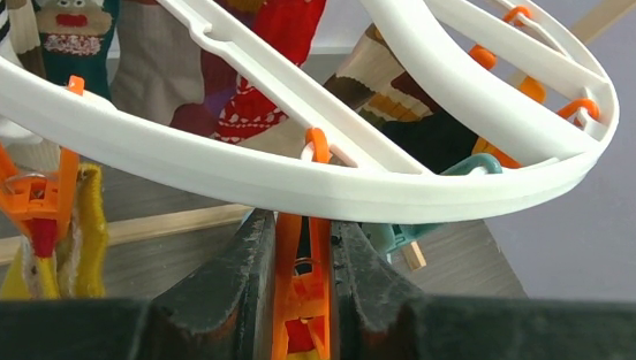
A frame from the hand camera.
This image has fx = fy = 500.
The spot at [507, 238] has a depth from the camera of 916 mm.
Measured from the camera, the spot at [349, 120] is 140 mm away.
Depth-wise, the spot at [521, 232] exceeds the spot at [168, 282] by 295 mm.
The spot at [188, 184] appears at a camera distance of 115 mm.
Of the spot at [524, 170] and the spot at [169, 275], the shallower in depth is the spot at [524, 170].
